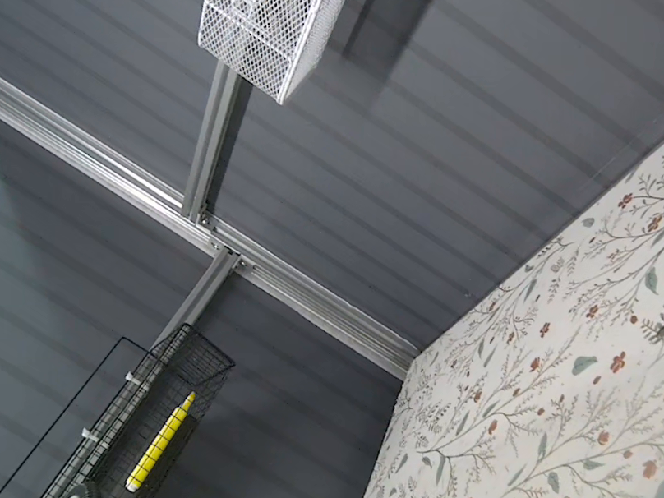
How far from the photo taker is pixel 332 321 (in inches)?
39.16

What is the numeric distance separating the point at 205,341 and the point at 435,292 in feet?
1.221

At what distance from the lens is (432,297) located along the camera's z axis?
90.4 cm

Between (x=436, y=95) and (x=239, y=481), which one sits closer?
(x=436, y=95)

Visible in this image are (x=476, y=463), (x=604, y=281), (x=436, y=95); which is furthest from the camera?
(x=436, y=95)

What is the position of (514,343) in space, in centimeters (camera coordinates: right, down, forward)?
(20.6, 10.1, 61.2)

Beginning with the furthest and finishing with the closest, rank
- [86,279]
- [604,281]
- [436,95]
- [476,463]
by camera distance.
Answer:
[86,279] > [436,95] > [476,463] > [604,281]

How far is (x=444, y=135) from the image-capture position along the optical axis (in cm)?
69.3

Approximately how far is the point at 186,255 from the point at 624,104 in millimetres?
704

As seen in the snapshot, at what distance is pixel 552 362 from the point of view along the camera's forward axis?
1.676ft

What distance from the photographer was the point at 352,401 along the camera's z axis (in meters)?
0.944

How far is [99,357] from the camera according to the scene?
836 mm

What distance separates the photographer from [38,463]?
0.741 m

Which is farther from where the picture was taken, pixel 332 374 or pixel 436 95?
pixel 332 374

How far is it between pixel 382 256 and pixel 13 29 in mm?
660

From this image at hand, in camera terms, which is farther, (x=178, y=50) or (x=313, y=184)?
(x=313, y=184)

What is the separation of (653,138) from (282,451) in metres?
0.653

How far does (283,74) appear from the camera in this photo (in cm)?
58.0

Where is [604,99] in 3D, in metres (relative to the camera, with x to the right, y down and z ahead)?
(0.293, -0.151, 0.581)

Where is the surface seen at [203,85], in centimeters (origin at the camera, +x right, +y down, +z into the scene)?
(-18.2, -21.9, 80.8)

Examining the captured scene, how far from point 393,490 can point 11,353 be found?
22.00 inches

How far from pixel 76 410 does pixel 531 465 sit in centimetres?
62.2

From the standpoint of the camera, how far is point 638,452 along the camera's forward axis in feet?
1.148
